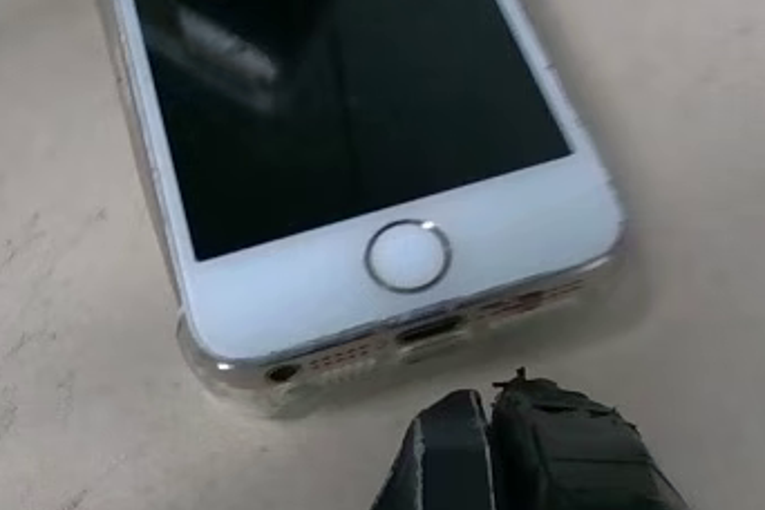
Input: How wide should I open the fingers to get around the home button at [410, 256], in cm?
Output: ~1.0 centimetres
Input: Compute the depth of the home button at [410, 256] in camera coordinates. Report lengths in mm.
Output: ~109 millimetres
